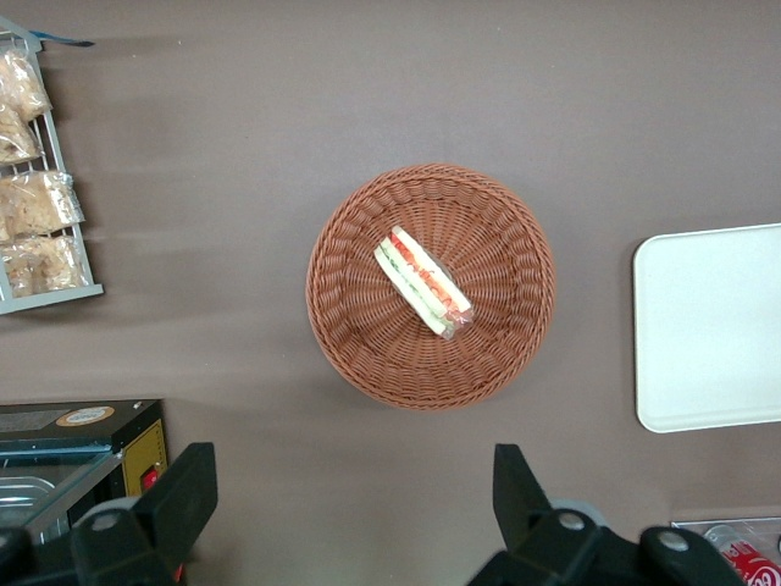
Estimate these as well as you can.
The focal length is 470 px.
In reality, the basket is 29 centimeters wide.
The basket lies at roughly 59 centimeters from the camera.
